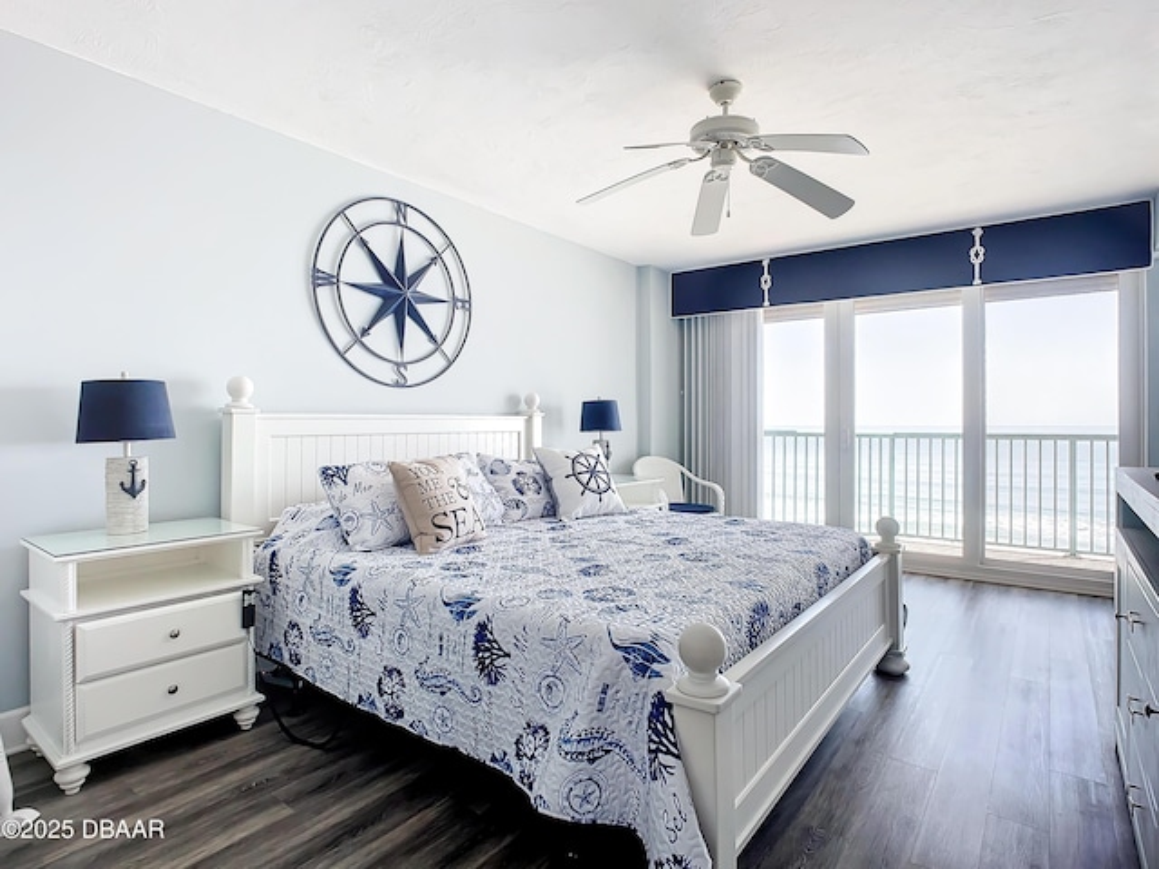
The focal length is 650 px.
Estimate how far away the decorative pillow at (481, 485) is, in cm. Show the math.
Edges: (465, 452), (498, 525)
Actual span: about 37.3 cm
Span in pixels = sqrt((498 - 465)^2 + (525 - 452)^2) = 80 px
Distance = focal length * actual span / span in pixels = 650 * 37.3 / 80 = 303.1 cm
